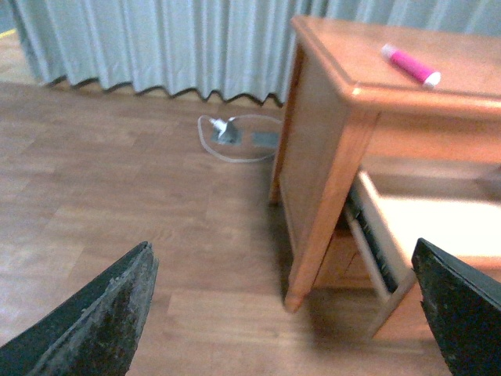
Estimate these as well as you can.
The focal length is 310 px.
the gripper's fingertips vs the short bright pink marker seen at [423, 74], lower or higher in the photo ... Lower.
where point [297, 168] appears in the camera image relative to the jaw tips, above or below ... Above.
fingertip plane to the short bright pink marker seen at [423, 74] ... 11.8 inches.
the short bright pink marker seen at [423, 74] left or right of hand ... Right.
